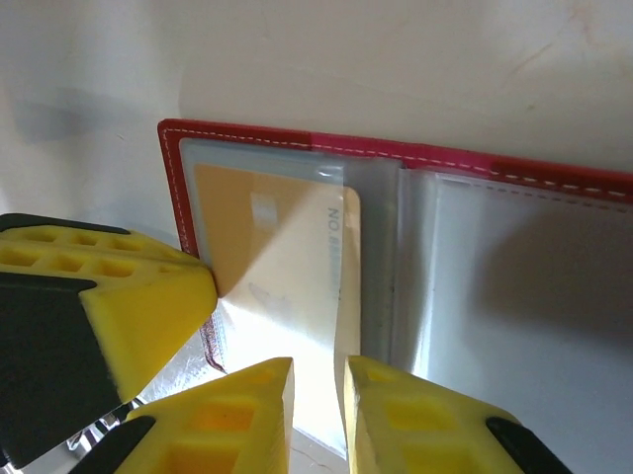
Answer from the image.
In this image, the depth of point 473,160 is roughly 7.4 cm.
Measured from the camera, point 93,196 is 18.7 cm away.
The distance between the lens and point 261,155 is 10.5 cm.
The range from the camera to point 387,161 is 8.4 cm.
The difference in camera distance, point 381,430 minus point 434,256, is -2.5 cm.
